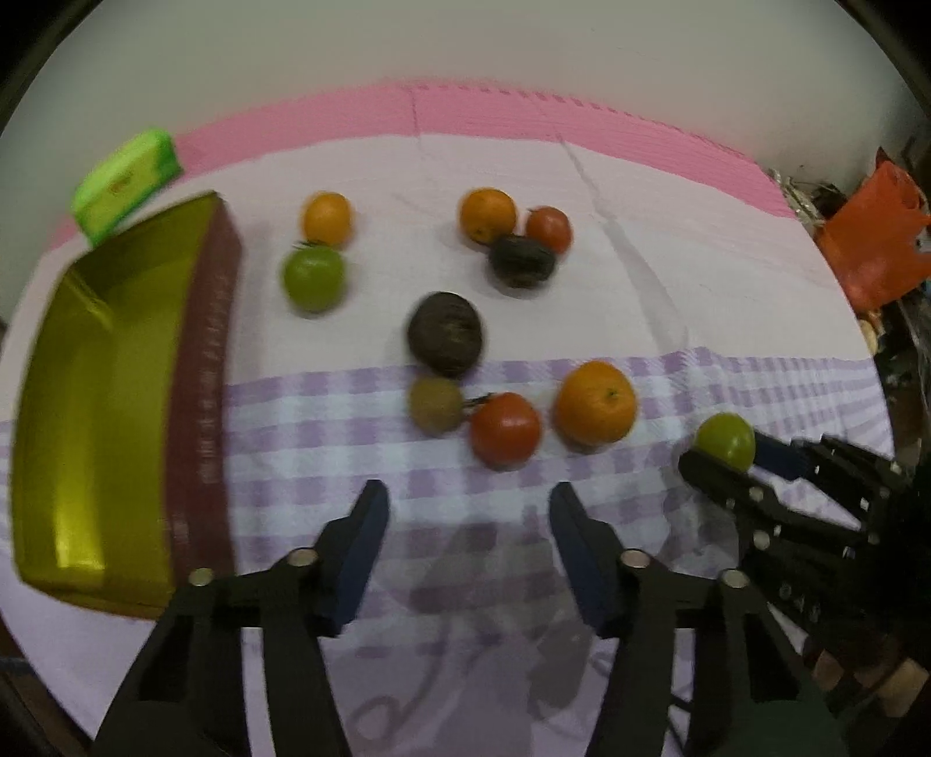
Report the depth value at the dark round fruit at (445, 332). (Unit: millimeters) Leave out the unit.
154
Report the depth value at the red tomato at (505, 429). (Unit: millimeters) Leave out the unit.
144
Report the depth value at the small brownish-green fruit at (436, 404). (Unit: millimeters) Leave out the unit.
151
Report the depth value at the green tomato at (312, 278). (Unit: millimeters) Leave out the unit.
162
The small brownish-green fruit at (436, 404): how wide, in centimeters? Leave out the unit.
2.5
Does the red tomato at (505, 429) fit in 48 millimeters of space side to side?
yes
